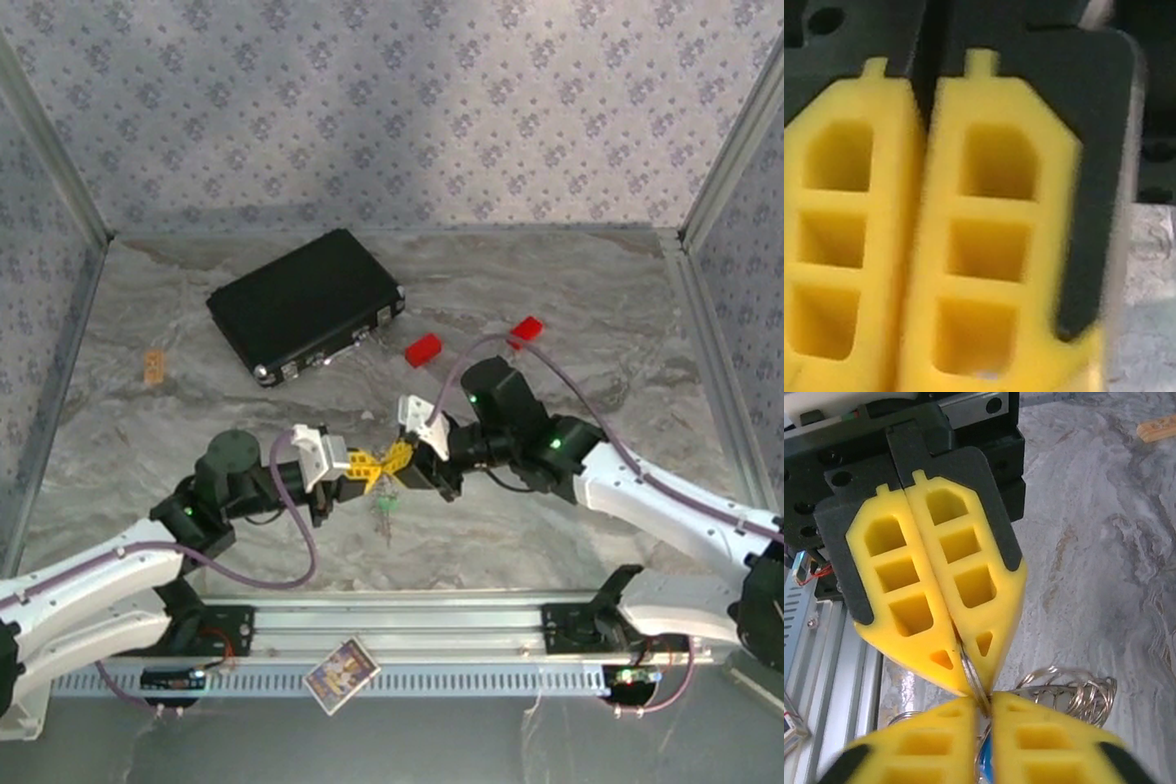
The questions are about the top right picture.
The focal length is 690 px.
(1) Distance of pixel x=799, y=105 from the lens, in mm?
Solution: Roughly 101 millimetres.
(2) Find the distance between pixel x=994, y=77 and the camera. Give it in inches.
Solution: Close to 3.8 inches.
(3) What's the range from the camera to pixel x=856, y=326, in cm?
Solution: Pixel x=856, y=326 sits about 9.3 centimetres away.
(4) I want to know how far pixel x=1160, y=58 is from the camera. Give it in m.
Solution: It's 0.125 metres away.
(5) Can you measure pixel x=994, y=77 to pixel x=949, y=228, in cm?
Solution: 2.1 centimetres or so.
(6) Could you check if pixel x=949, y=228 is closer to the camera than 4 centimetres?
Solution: Nope
